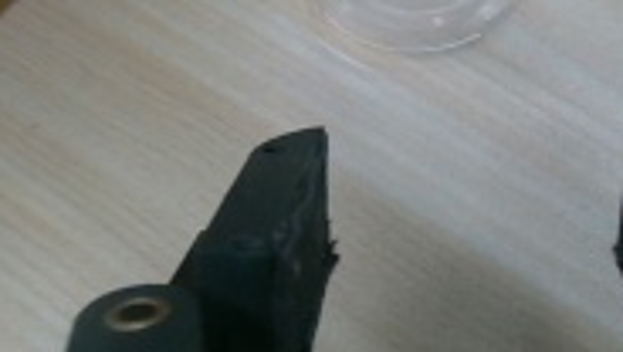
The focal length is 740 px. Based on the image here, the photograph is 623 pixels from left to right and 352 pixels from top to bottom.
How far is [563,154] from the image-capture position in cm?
13.3

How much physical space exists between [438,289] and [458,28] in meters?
0.050

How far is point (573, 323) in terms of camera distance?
0.121 metres

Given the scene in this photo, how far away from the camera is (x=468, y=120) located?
0.139 m

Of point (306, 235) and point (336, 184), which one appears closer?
point (306, 235)

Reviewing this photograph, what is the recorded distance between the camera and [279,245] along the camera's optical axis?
0.237 feet

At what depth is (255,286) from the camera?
0.071m

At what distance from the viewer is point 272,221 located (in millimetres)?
76

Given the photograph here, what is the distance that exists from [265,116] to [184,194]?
21 mm

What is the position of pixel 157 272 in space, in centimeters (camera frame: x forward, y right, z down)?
(13.8, -2.7, 1.7)

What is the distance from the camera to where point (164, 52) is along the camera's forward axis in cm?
15.6

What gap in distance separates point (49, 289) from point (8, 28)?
0.195ft

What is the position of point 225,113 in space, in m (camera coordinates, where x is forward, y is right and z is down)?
(0.148, -0.016, -0.012)

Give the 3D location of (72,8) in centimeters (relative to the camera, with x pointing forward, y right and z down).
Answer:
(16.4, -5.0, -3.6)

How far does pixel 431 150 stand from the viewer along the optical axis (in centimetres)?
13.8

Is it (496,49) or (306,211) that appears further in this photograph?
(496,49)

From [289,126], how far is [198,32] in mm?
30

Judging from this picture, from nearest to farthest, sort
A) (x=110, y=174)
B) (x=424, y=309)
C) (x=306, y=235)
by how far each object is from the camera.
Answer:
(x=306, y=235) → (x=424, y=309) → (x=110, y=174)

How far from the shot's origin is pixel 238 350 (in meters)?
0.074

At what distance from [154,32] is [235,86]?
0.023m

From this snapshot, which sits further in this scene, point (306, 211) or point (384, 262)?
point (384, 262)

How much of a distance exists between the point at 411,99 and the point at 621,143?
0.041 meters

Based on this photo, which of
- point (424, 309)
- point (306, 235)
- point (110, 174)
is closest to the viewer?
point (306, 235)
